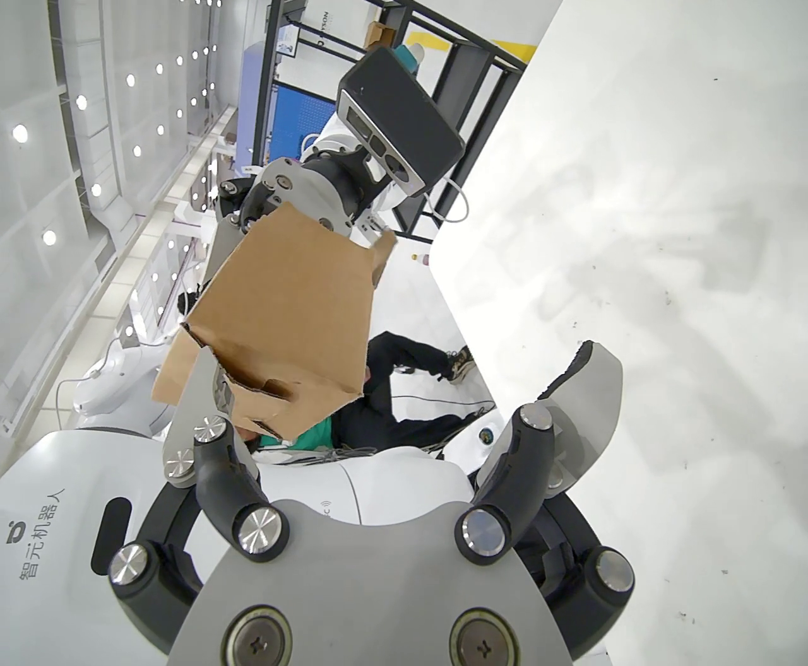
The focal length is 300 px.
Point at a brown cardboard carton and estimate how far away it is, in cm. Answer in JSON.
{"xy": [281, 315], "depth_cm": 13.8}
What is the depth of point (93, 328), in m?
3.60
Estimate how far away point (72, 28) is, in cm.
266.0
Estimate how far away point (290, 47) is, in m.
3.04
